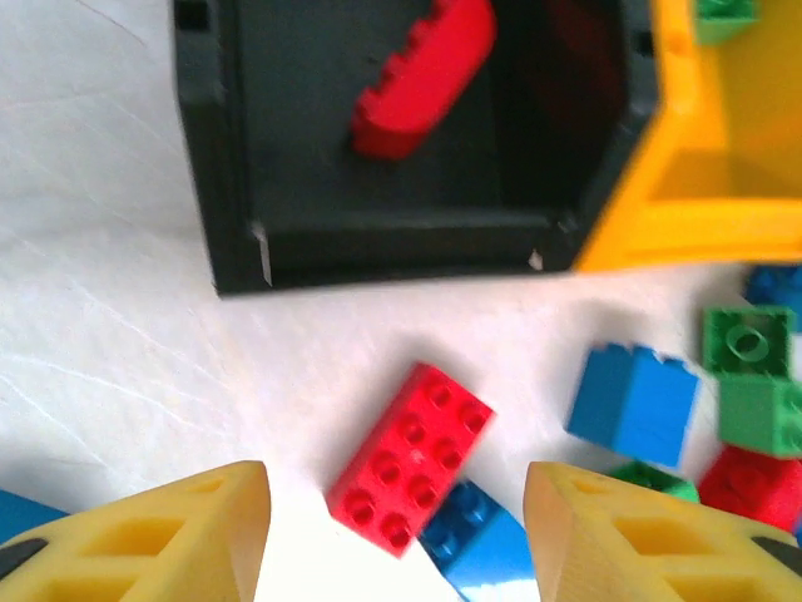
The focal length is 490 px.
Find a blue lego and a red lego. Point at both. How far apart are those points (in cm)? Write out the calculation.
Blue lego: pixel (633, 404), depth ≈ 18.6 cm
Red lego: pixel (399, 477), depth ≈ 17.1 cm
Gap in the image plane ≈ 9.2 cm
Depth gap = 18.6 − 17.1 = 1.5 cm
Distance = √(gap in the image plane² + depth gap²) = √(9.2² + 1.5²) = 9.3 cm
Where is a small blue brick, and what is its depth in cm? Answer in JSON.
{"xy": [23, 514], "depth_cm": 15.7}
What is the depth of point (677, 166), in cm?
22.3
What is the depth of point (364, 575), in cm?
19.1
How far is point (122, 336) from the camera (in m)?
0.171
